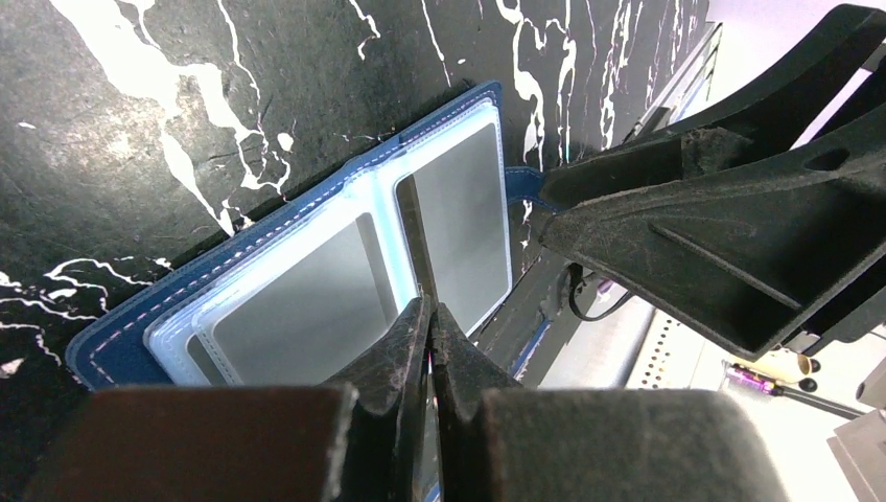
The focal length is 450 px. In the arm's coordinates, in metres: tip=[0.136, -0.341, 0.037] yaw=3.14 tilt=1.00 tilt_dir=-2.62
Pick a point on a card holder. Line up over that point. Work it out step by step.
Card holder: pixel (241, 321)
Spot straight below the gripper: (377, 289)
Error right in the image ≈ -0.056 m
Error up in the image ≈ 0.019 m (measured parallel to the ground, though from here the point appears below the landing spot)
Image right, in the arm's axes = (cos(yaw), sin(yaw)) = (cos(3.14), sin(3.14)) = (-1.000, 0.002)
Image up, in the arm's axes = (-sin(yaw), cos(yaw)) = (-0.002, -1.000)
Move = error right × image right + error up × image up = -0.056 × (-1.000, 0.002) + 0.019 × (-0.002, -1.000) = (0.056, -0.019) m
Goal = tip + move = (0.136, -0.341) + (0.056, -0.019) = (0.192, -0.360) m
Length of the move = √(0.056² + (-0.019)²) = 0.059 m
Lined up already (within 0.02 m)? 0.059 ≥ 0.02, so no
